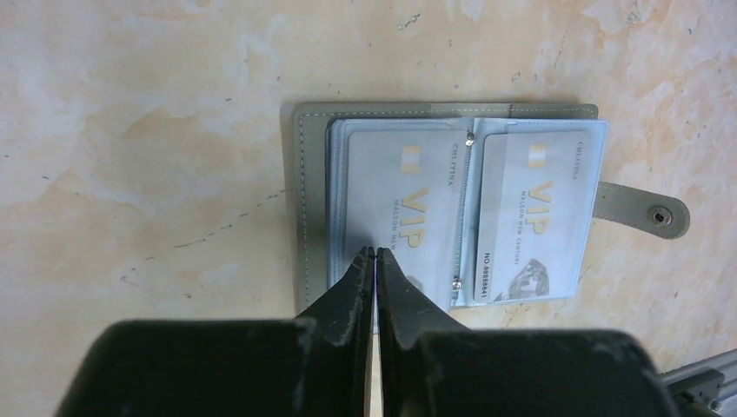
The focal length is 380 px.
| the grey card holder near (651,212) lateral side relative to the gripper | right |
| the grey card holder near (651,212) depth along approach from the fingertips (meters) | 0.027 |
